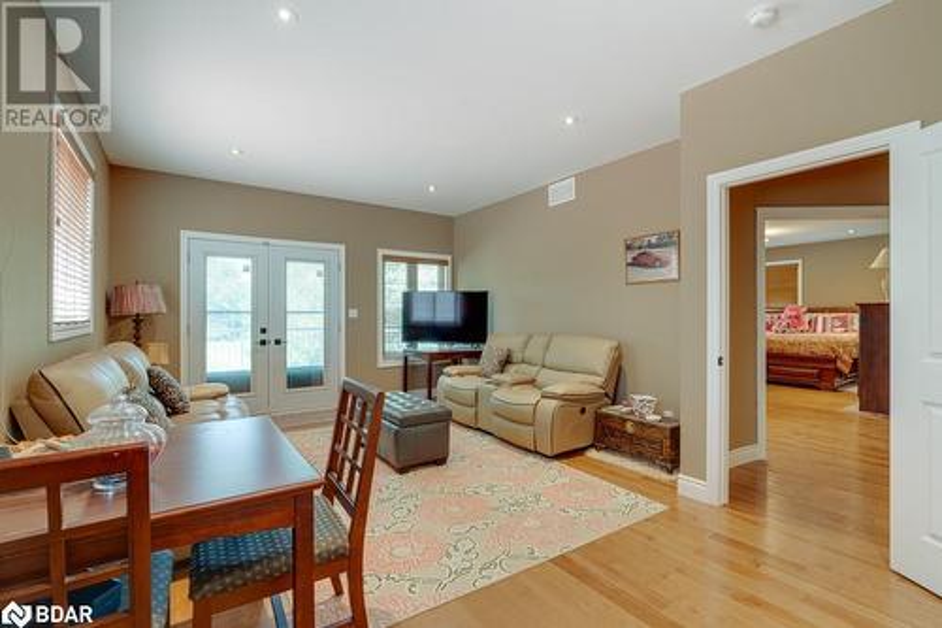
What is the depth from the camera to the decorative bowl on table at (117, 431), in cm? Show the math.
Opposite edges: (93, 489), (157, 424)
Physical size parallel to the image plane ≈ 27.0 cm
Size in the image = √((157 - 93)² + (489 - 424)²) = 91 px
Focal length ≈ 440 px
Distance from the camera = focal length · physical size / size in the image = 440 · 27.0 / 91 = 130.5 cm
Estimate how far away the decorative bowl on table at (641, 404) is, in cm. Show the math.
Opposite edges: (628, 401), (658, 401)
Physical size parallel to the image plane ≈ 25.3 cm
Size in the image = 658 - 628 = 30 px
Distance from the camera = focal length · physical size / size in the image = 440 · 25.3 / 30 = 371.1 cm
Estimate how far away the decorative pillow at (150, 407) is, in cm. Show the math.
Opposite edges: (132, 387), (167, 430)
Physical size parallel to the image plane ≈ 30.6 cm
Size in the image = √((167 - 132)² + (430 - 387)²) = 55 px
Distance from the camera = focal length · physical size / size in the image = 440 · 30.6 / 55 = 244.8 cm
